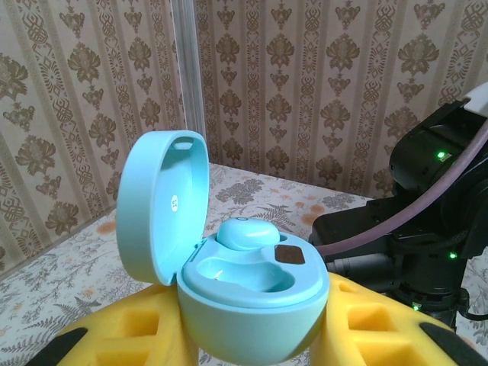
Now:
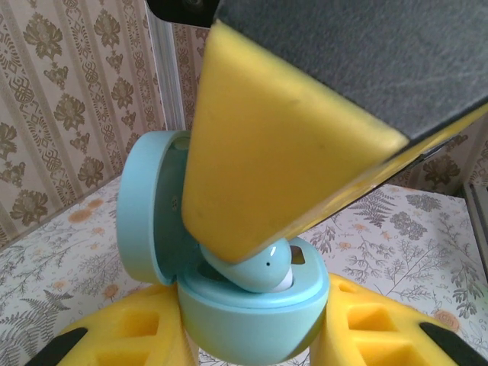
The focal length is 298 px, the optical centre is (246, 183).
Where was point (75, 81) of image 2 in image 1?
[109, 102]
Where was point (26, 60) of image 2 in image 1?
[68, 84]
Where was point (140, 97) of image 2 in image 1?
[166, 116]
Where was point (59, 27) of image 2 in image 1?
[98, 54]
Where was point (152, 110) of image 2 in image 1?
[176, 128]
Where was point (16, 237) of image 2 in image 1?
[49, 246]
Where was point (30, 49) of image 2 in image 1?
[72, 74]
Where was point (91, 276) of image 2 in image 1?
[118, 286]
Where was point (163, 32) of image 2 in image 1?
[190, 55]
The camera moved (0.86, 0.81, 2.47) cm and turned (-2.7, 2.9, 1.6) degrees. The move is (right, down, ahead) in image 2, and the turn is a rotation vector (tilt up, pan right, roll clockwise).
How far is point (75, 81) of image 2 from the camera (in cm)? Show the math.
In image 1: (109, 102)
Lens distortion: small
With the camera's turn undone = (109, 102) rotated by (2.7, -2.9, -1.6) degrees = (86, 89)
Parallax in x = 86 - 75 = 11 px
Pixels from centre = 86 - 246 = -160 px
Depth = (focal length · move right - pixels from centre · move ahead) / parallax = (298 · 0.86 - (-160) · 2.47) / 11 = (256.28 - (-395.2)) / 11 = 651.48 / 11 = 59.2 cm
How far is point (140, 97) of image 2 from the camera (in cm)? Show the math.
In image 1: (166, 116)
Lens distortion: small
With the camera's turn undone = (166, 116) rotated by (2.7, -2.9, -1.6) degrees = (146, 102)
Parallax in x = 146 - 140 = 6 px, too small to triangulate
Depth by eye ≈ 74.8 cm
